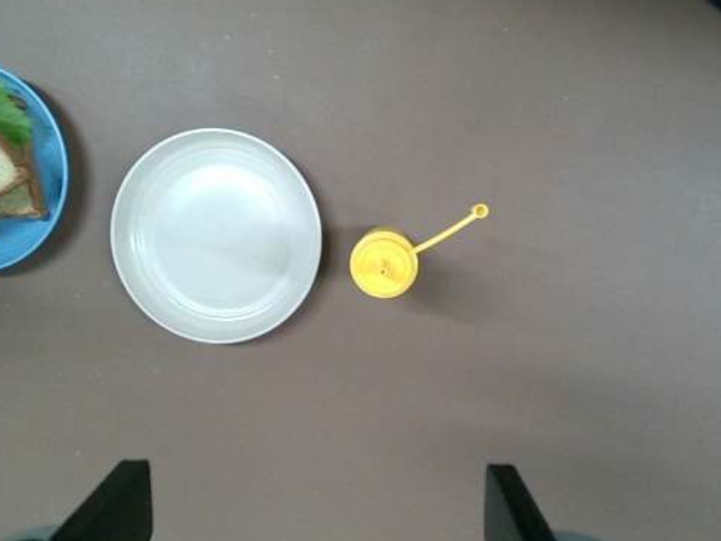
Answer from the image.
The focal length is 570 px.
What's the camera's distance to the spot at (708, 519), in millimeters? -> 553 mm.
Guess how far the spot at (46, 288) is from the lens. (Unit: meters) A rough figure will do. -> 0.57 m.
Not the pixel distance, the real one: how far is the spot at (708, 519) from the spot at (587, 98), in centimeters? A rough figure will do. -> 42 cm.
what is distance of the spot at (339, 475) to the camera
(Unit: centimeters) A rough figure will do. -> 57 cm.
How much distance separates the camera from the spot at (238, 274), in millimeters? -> 548 mm.
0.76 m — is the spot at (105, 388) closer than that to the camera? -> Yes.
